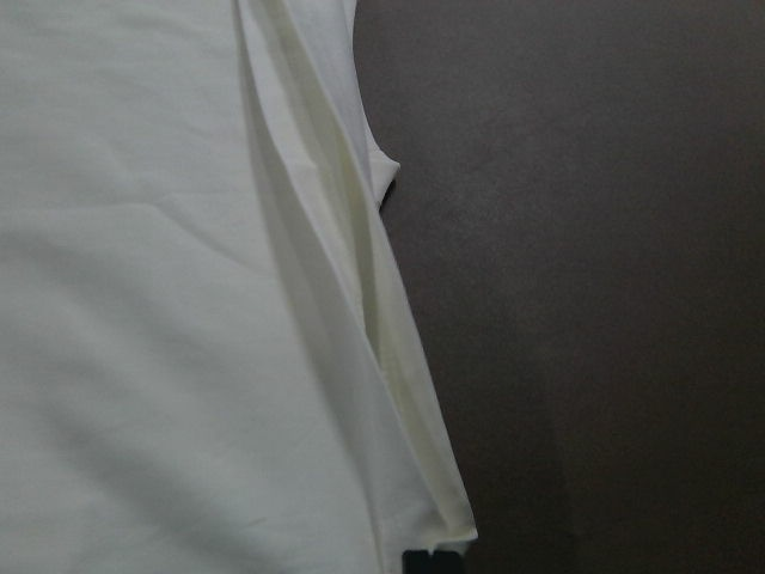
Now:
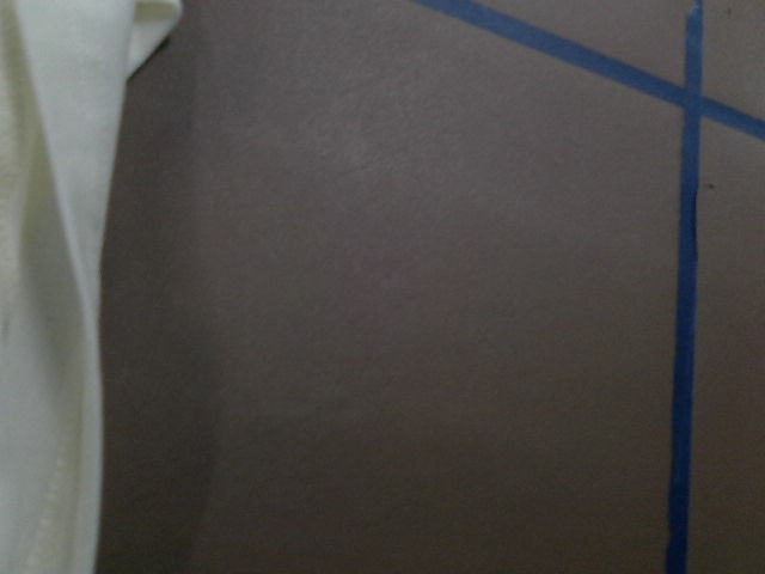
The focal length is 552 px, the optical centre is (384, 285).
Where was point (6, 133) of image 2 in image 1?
[338, 25]
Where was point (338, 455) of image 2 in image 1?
[573, 143]
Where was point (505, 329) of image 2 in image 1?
[657, 66]
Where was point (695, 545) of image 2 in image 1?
out of view
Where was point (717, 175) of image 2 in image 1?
out of view
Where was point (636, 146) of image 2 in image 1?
out of view
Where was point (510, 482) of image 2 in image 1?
[699, 146]
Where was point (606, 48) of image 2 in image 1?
out of view
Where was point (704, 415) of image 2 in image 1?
out of view
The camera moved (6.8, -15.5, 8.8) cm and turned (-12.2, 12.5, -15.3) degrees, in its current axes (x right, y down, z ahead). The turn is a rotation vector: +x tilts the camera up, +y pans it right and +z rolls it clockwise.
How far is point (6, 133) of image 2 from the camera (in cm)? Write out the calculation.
In image 1: (338, 25)
Lens distortion: small
Without the rotation = (338, 25) rotated by (12.2, -12.5, 15.3) degrees = (300, -169)
Disparity in y = -169 - 133 = -302 px
Pixels from centre = -169 - 285 = -454 px
Depth = (focal length * move down - pixels from centre * move ahead) / disparity = (552 * (-15.5) - (-454) * 8.8) / (-302) = (-8556 - (-3995.2)) / (-302) = -4560.8 / (-302) = 15.1 cm
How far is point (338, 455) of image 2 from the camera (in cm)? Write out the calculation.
In image 1: (573, 143)
Lens distortion: small
Without the rotation = (573, 143) rotated by (12.2, -12.5, 15.3) degrees = (501, 64)
Disparity in y = 64 - 455 = -391 px
Pixels from centre = 64 - 285 = -221 px
Depth = (focal length * move down - pixels from centre * move ahead) / disparity = (552 * (-15.5) - (-221) * 8.8) / (-391) = (-8556 - (-1944.8)) / (-391) = -6611.2 / (-391) = 16.9 cm
